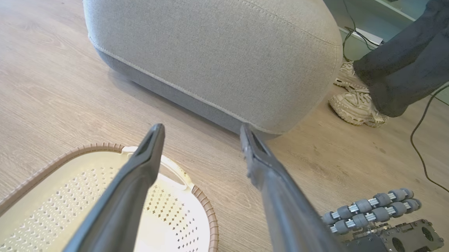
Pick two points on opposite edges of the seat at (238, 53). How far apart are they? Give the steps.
Real size ≈ 54.9 cm
Endpoints: (98, 53), (341, 53)
Size in pixels = 341 - 98 = 243 px
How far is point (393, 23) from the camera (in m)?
1.27
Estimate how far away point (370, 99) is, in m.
0.78
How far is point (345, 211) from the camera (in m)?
0.33
